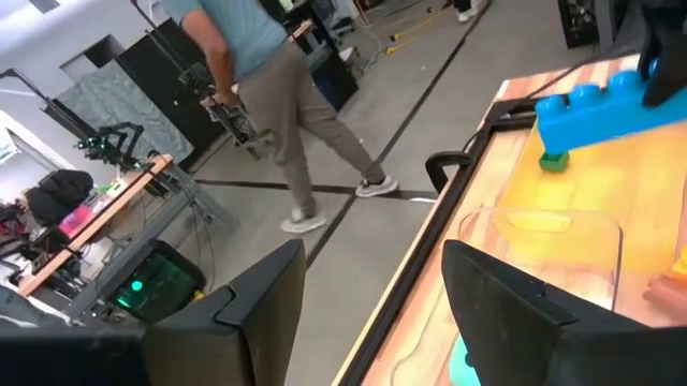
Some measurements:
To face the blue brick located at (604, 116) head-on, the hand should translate 24.7 centimetres to the right and 1.4 centimetres up.
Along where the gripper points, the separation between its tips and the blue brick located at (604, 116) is 25.4 centimetres.
